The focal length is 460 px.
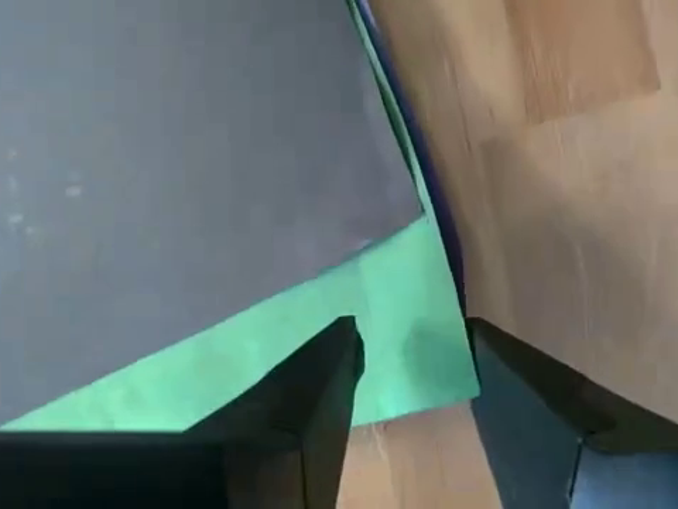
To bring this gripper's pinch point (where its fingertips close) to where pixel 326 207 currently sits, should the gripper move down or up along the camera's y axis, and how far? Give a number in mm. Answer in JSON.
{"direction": "up", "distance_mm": 34}

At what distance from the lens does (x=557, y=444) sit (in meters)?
0.062

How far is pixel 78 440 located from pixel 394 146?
0.108 meters

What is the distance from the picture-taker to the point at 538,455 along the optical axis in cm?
6.7

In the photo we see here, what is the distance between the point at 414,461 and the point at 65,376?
14.9 cm

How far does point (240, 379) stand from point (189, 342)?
0.96 inches

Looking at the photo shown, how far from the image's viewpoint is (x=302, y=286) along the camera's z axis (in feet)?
0.465

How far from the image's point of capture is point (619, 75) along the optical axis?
0.103 meters

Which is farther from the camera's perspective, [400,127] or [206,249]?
[206,249]

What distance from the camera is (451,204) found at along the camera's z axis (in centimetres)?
12.2

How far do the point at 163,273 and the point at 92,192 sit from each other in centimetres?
4.8

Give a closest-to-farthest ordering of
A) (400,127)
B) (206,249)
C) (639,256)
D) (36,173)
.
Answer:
(639,256), (400,127), (206,249), (36,173)

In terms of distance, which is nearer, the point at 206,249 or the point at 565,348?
the point at 565,348

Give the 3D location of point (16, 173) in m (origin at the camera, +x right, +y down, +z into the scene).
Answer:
(-0.139, -0.035, 0.205)

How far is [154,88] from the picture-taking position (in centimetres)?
16.9

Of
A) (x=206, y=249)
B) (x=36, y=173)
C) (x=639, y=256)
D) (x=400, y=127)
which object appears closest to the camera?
(x=639, y=256)

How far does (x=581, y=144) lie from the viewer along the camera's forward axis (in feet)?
0.350

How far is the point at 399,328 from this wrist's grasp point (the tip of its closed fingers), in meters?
0.018

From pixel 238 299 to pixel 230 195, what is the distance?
1.34 inches

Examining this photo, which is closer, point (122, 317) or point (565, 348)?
point (565, 348)

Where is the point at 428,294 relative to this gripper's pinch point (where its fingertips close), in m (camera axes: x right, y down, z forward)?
(0.008, -0.009, 0.014)

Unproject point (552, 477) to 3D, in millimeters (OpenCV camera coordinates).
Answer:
(31, 32, 63)

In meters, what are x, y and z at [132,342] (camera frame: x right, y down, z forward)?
(-0.077, 0.033, 0.176)

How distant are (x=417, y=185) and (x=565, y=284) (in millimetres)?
46

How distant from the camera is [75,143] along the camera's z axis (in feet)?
0.617

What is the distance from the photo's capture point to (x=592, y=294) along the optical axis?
0.106m

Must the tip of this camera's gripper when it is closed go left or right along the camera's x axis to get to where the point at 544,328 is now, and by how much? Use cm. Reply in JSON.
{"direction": "right", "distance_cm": 3.5}
